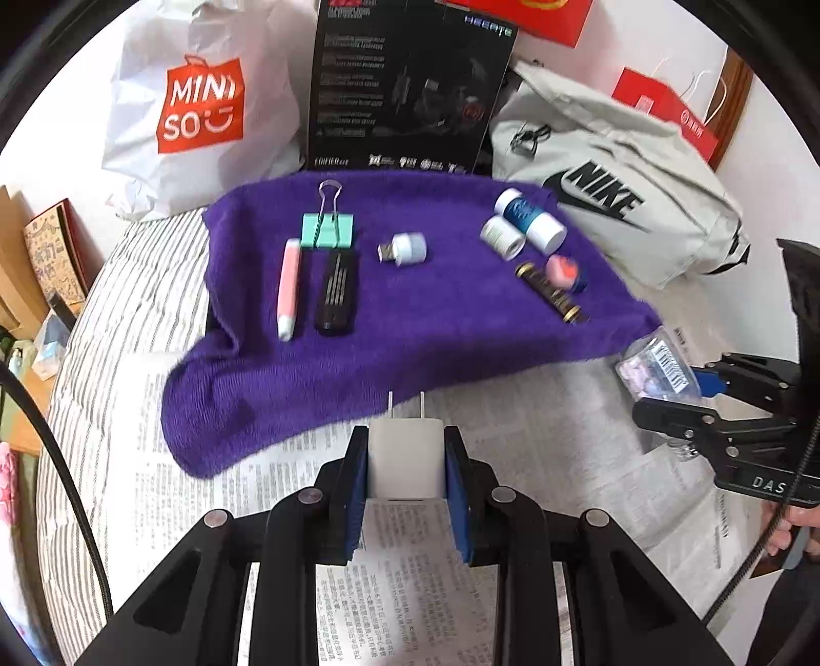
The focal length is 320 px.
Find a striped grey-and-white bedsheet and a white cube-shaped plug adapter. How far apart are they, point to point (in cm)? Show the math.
Striped grey-and-white bedsheet: at (149, 297), depth ~ 19.4 cm
White cube-shaped plug adapter: at (405, 449), depth ~ 10.1 cm
Offset across the image ~ 22.7 cm
Depth offset = 19.4 - 10.1 = 9.3 cm
Straight-line distance = sqrt(offset across the image**2 + depth offset**2) = sqrt(22.7**2 + 9.3**2) = 24.5 cm
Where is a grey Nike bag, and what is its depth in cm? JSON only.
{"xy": [621, 169], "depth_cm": 25.6}
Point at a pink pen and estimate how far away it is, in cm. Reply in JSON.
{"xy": [288, 283], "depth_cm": 19.4}
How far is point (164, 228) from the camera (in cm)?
24.1
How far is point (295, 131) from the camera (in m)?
0.270
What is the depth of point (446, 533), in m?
0.145
